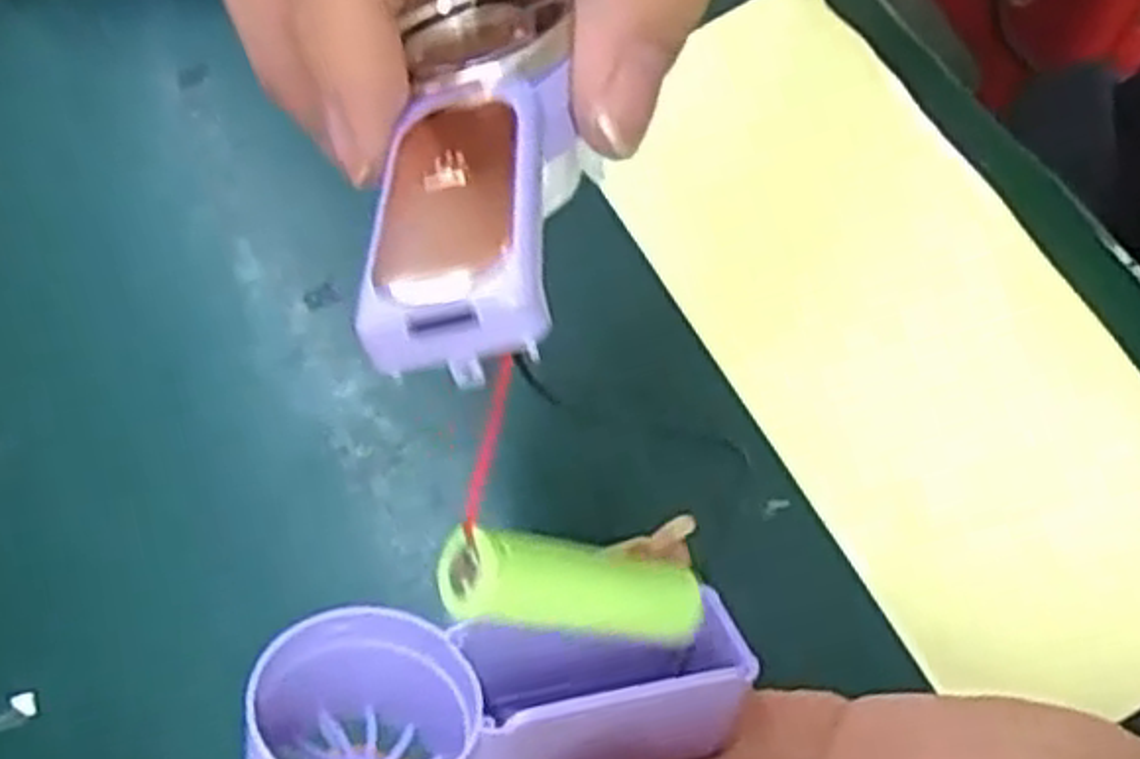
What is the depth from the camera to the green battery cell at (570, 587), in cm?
20.1
